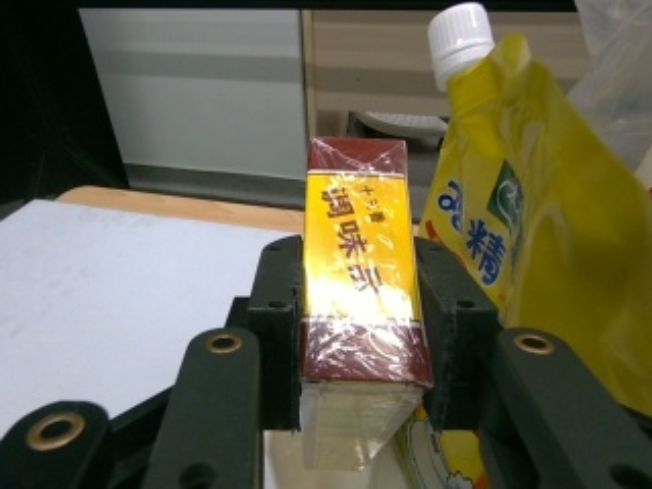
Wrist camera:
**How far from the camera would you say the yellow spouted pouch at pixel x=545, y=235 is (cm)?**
10.8 centimetres

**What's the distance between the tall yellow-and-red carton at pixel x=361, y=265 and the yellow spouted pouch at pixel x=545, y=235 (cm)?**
4.9 centimetres

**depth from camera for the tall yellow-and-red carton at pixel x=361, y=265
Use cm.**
9.2 centimetres

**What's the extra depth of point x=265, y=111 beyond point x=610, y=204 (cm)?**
129.4 centimetres

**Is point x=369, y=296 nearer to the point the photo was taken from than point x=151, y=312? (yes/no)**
Yes

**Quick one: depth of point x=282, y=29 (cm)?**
123.2 centimetres

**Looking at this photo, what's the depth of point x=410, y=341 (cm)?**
8.3 centimetres

